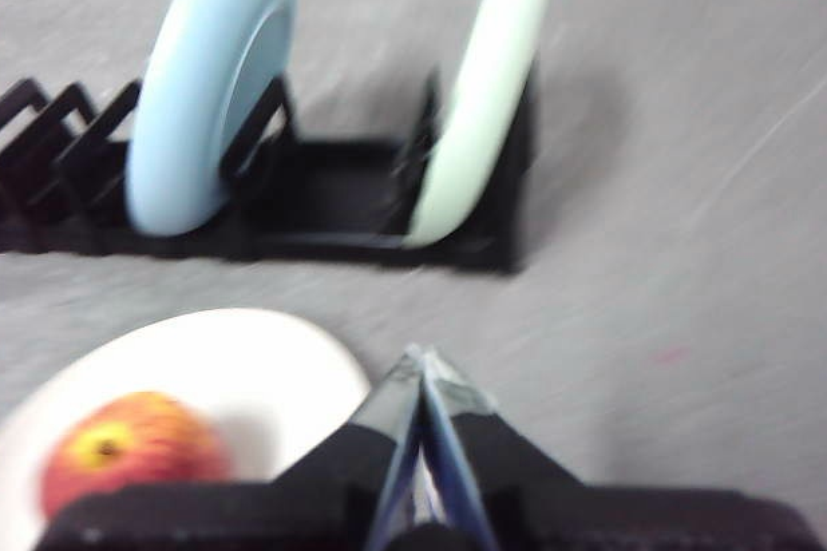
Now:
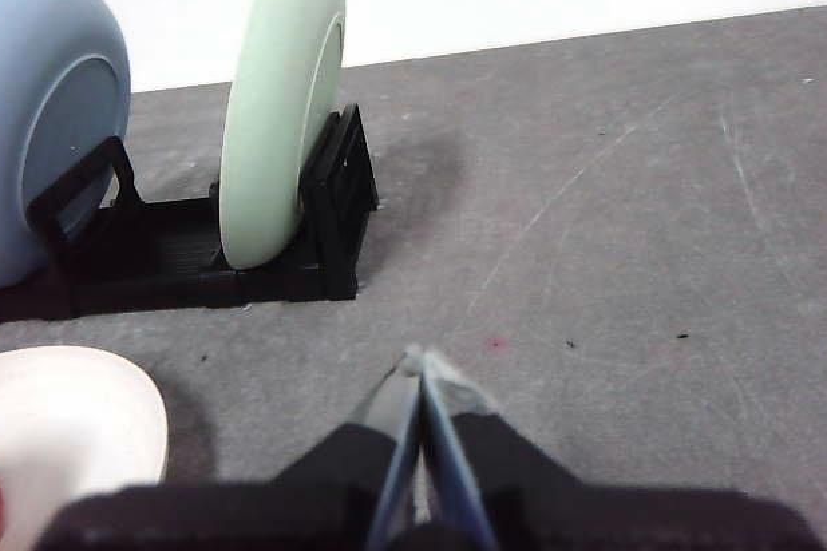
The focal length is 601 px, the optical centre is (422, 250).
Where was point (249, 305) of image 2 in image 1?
[418, 270]
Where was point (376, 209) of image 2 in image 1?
[538, 163]
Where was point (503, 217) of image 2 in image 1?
[677, 189]
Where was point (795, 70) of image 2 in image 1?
out of view
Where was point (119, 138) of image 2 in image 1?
[285, 73]
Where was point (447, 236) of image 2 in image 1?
[615, 207]
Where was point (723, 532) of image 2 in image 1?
on the gripper
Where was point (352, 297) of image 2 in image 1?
[519, 275]
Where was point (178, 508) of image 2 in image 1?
on the gripper
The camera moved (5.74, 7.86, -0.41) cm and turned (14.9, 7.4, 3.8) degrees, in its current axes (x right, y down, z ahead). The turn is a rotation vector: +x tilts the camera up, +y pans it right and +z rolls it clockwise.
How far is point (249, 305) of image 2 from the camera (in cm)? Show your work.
Same point in image 1: (418, 270)
Lens distortion: small
Without the rotation = (418, 270) rotated by (-14.9, -7.4, -3.8) degrees = (344, 436)
Shift in y = 436 − 305 = 131 px
Pixels from centre = 436 − 250 = 186 px
Depth = (focal length × move down − pixels from centre × move ahead) / shift = (601 × 7.86 − 186 × (-0.41)) / 131 = (4723.86 − (-76.26)) / 131 = 4800.12 / 131 = 36.6 cm
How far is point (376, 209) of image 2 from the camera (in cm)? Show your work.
Same point in image 1: (538, 163)
Lens distortion: small
Without the rotation = (538, 163) rotated by (-14.9, -7.4, -3.8) degrees = (458, 316)
Shift in y = 316 − 209 = 107 px
Pixels from centre = 316 − 250 = 66 px
Depth = (focal length × move down − pixels from centre × move ahead) / shift = (601 × 7.86 − 66 × (-0.41)) / 107 = (4723.86 − (-27.06)) / 107 = 4750.92 / 107 = 44.4 cm
